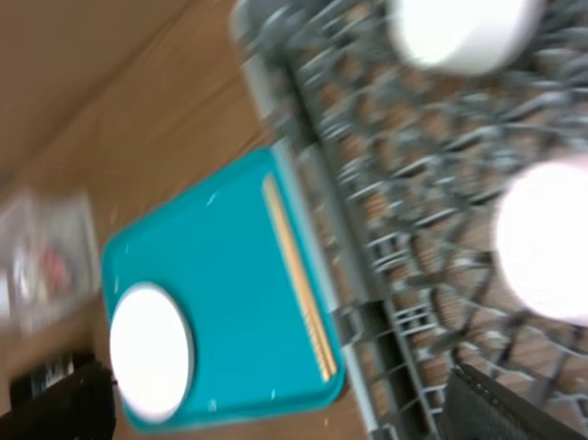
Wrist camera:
<question>distance from the spot at (127, 348) to the spot at (289, 396), in inches? Just the number.</question>
<answer>12.3</answer>
<question>I want to know how far the spot at (275, 240) is from the camera. I need it in inches. Just the number.</question>
<answer>20.6</answer>
<question>How far is the spot at (207, 265) from me, looking through this camera, in inches? Just the number.</question>
<answer>23.2</answer>
<question>Given 10 inches, is the spot at (289, 396) nearer the camera than that? True or false?</question>
<answer>False.</answer>
<question>How much distance separates the camera from the spot at (308, 209), in inches? Just the number.</question>
<answer>15.3</answer>
<question>How far off is the spot at (129, 6) from whoever took this picture, in inches? Just the number.</question>
<answer>24.9</answer>
<question>Distance of the spot at (166, 196) from the lens, in inches? Just the number.</question>
<answer>25.9</answer>
<question>Along the viewing direction, how far away is the spot at (127, 348), in inches? Just the number.</question>
<answer>26.5</answer>
